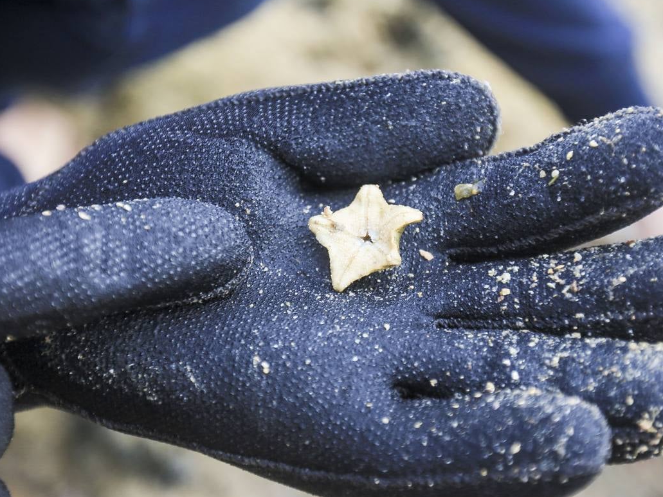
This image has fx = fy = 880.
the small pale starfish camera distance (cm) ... 21
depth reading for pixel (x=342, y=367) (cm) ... 20
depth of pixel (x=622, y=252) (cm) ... 20
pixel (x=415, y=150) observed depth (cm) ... 22
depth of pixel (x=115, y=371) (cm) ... 20
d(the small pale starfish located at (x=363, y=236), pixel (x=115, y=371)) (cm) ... 7
